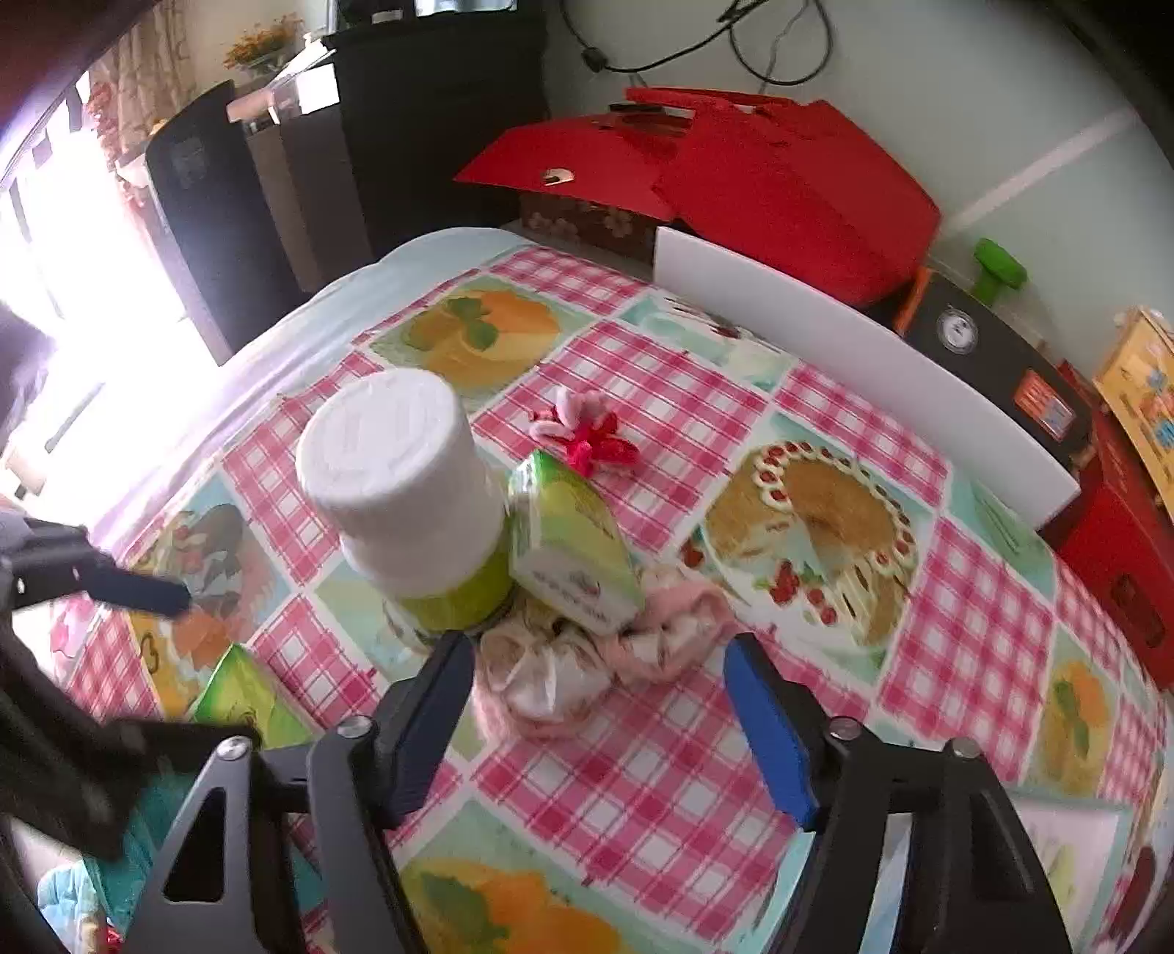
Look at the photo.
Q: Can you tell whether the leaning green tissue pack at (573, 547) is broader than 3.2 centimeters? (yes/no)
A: yes
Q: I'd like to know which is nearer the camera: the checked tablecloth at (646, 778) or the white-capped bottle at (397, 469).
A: white-capped bottle
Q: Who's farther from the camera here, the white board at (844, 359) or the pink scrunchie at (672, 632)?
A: white board
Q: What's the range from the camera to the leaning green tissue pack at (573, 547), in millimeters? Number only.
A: 138
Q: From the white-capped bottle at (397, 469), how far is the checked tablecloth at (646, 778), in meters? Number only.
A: 0.140
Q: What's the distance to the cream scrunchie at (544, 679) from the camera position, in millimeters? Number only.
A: 153
